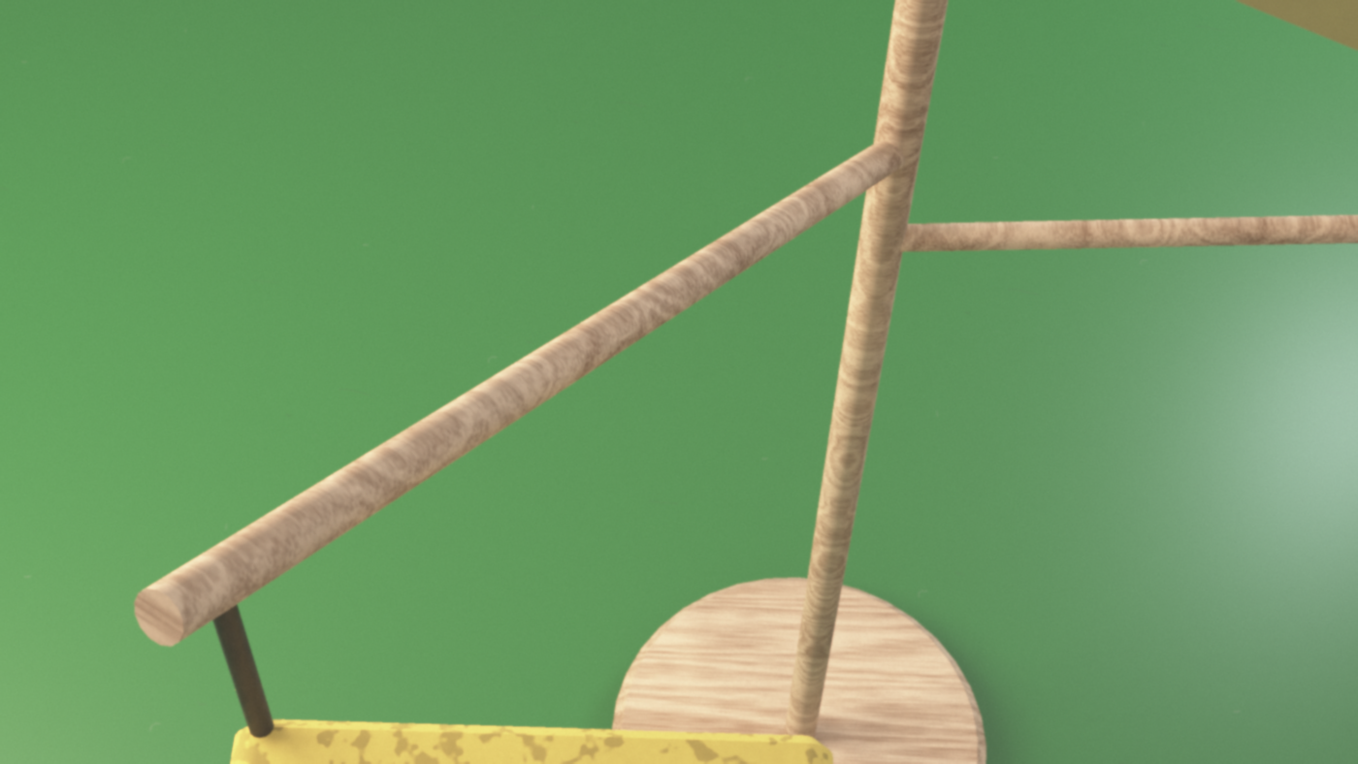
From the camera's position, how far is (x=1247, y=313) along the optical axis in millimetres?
688

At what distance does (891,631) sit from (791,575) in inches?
1.70

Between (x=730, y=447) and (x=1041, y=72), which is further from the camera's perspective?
(x=1041, y=72)

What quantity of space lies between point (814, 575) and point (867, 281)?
118mm

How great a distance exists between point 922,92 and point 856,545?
291mm

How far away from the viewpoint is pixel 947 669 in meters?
0.579

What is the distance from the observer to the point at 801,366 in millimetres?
668

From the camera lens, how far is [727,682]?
57.5cm

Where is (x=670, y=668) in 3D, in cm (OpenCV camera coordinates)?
(-0.3, 8.7, 57.7)

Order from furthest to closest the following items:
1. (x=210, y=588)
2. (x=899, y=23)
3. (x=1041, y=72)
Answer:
(x=1041, y=72) > (x=899, y=23) > (x=210, y=588)

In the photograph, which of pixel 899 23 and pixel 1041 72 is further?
pixel 1041 72

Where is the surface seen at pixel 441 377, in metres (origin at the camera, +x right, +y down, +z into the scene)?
(-0.083, -0.002, 0.660)

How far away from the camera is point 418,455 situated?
0.232 m

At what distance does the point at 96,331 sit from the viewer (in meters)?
0.669

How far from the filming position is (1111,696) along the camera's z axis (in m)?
0.591

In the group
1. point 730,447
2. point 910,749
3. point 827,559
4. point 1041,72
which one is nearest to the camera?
point 827,559

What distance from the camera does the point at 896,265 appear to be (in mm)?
392

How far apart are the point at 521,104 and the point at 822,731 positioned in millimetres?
297

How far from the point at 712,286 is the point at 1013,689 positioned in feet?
1.080

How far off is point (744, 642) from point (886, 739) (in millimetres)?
53

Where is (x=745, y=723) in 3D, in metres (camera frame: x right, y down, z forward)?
(0.020, 0.102, 0.566)

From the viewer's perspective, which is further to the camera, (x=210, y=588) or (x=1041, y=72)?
(x=1041, y=72)

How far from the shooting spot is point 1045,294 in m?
0.691
